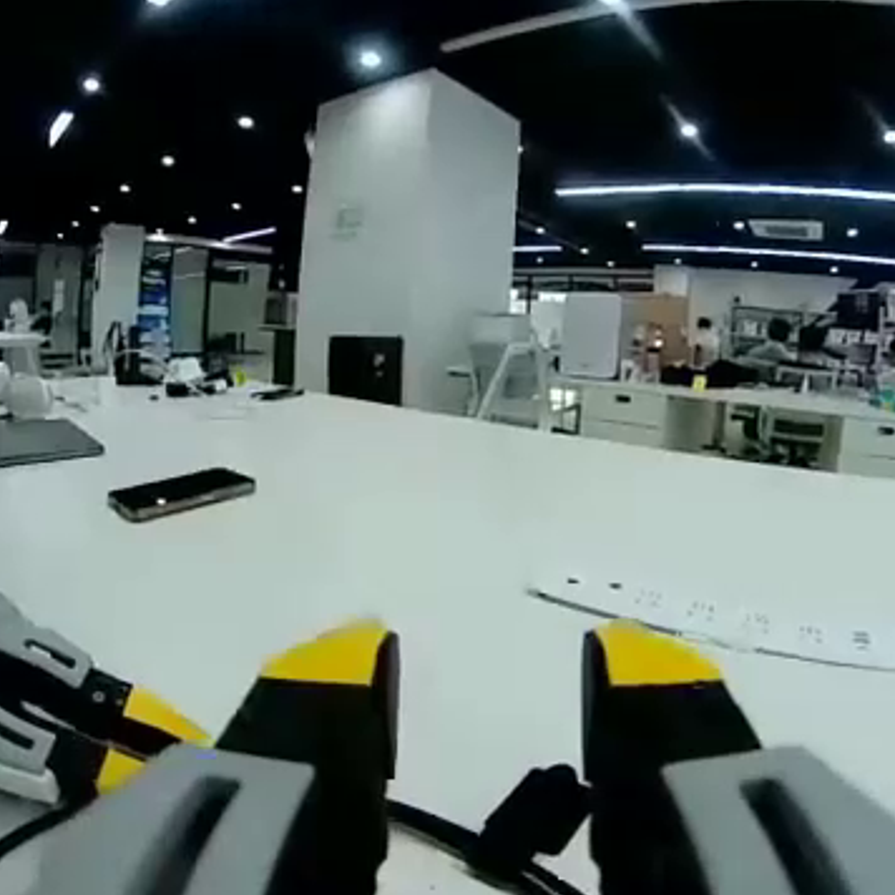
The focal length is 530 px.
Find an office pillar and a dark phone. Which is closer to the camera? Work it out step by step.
Office pillar: pixel (403, 237), depth ≈ 264.5 cm
Dark phone: pixel (179, 494), depth ≈ 46.8 cm
Comparison: 46.8 < 264.5
Answer: dark phone
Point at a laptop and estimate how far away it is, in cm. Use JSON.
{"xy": [38, 443], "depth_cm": 54.7}
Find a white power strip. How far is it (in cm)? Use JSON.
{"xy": [730, 619], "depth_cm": 31.9}
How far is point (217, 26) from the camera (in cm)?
231.0
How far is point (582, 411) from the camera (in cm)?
233.2
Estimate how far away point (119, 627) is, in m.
0.24
